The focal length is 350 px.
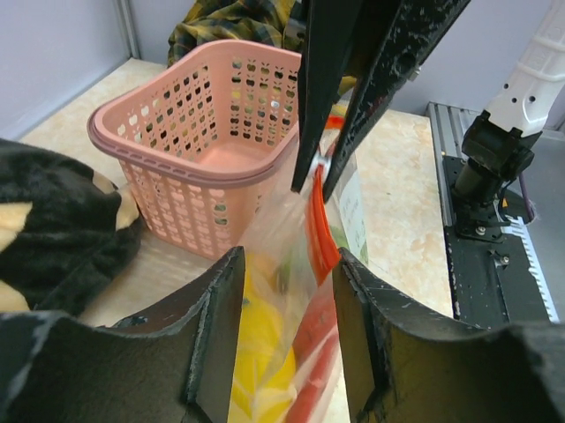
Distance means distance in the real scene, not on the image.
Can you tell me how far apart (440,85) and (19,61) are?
0.82 meters

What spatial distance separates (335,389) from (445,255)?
25.1 cm

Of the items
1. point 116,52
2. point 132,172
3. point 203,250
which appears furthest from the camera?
point 116,52

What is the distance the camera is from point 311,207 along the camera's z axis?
0.562ft

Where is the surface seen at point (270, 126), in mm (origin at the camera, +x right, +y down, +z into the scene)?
(-27, -140, 563)

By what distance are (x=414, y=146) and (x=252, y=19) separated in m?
0.40

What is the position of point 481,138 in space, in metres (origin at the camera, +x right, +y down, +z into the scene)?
(0.270, -0.102, 0.475)

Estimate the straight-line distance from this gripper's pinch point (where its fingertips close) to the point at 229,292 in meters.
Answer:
0.04

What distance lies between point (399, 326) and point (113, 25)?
93.7 centimetres

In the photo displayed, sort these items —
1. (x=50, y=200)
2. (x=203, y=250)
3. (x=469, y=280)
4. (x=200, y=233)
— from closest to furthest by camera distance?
(x=50, y=200)
(x=200, y=233)
(x=203, y=250)
(x=469, y=280)

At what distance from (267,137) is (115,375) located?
1.801ft

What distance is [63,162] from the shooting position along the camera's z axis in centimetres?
36.3

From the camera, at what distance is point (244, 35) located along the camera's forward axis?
67.3 cm

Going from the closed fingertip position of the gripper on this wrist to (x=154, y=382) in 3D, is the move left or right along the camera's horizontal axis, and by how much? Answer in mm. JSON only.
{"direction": "left", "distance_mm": 23}

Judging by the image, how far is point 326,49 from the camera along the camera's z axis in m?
0.14

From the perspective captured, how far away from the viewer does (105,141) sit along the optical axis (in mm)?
316

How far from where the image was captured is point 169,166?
0.30 metres

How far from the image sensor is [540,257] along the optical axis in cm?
49.5

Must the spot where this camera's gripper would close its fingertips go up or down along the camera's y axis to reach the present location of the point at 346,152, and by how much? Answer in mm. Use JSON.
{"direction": "up", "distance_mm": 48}

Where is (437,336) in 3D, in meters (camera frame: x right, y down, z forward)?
(0.027, 0.022, 0.061)

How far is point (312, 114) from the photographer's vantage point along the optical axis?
0.523 ft

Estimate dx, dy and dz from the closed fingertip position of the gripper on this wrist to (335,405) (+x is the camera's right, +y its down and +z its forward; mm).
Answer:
(48, 174, 191)

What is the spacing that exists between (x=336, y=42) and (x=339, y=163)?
54mm

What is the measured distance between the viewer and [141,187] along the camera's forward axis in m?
0.36

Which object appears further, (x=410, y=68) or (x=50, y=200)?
(x=50, y=200)

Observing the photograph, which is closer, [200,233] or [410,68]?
[410,68]

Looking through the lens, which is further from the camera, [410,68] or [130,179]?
[130,179]
